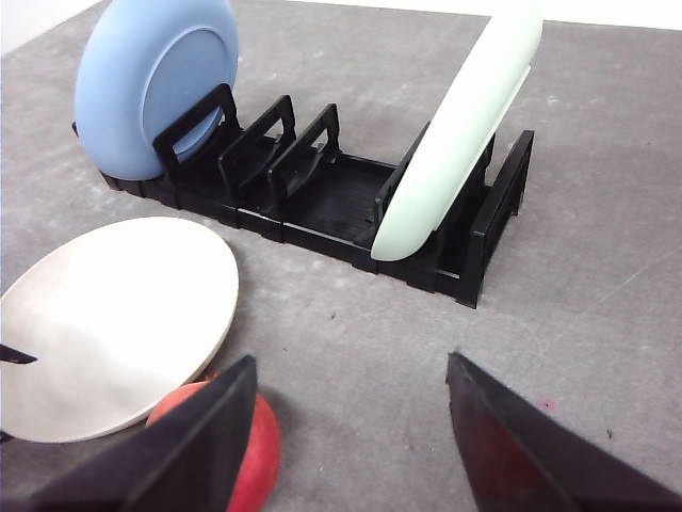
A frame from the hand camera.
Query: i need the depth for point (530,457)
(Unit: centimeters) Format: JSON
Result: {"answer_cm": 7.8}
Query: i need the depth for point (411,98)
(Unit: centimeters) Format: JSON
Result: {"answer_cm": 55.2}
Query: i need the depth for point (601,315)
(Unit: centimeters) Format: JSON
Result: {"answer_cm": 34.1}
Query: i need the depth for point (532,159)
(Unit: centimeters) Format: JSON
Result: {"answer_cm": 45.9}
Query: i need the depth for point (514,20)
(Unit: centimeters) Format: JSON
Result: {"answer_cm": 24.0}
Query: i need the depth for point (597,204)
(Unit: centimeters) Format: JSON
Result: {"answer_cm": 41.1}
